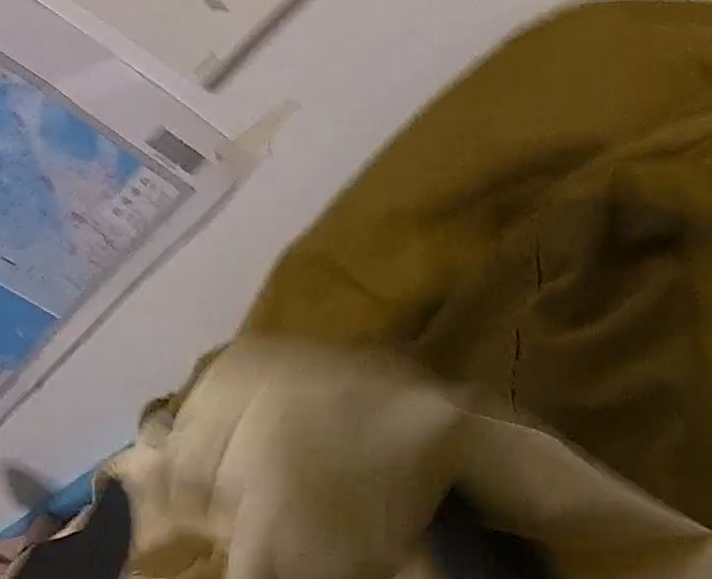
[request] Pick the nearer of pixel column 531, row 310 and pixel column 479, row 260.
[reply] Should be pixel column 531, row 310.
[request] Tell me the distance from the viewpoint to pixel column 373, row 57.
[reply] I'd estimate 237 mm.
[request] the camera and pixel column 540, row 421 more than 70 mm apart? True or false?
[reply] true
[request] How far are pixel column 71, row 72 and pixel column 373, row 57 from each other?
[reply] Around 127 mm, point to point.
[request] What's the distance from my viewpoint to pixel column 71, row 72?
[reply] It's about 224 mm away.
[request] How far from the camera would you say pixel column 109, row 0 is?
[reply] Around 204 mm.
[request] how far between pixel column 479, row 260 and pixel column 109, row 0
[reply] approx 174 mm
